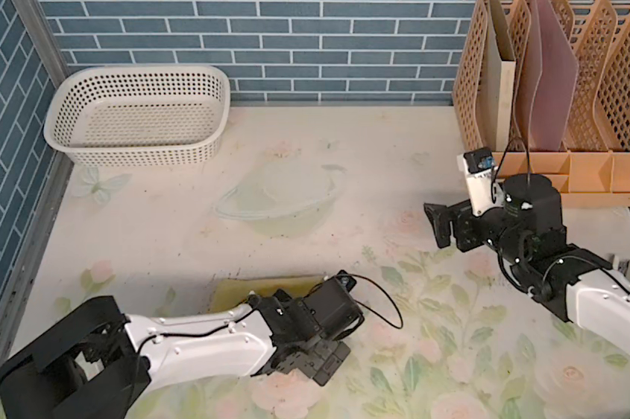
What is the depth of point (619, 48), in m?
1.137
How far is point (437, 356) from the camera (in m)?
0.881
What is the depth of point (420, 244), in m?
1.016
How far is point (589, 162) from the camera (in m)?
1.049
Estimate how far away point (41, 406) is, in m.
0.443
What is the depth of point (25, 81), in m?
1.068
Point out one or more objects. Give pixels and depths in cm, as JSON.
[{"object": "white plastic mesh basket", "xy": [106, 117], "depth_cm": 120.5}, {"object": "pink file folder", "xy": [548, 66], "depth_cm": 93.7}]
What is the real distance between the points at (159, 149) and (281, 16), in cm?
35.3
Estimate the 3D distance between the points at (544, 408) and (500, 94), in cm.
49.7
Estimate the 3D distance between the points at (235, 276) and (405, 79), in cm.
57.4
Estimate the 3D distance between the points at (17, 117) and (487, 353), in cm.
94.2
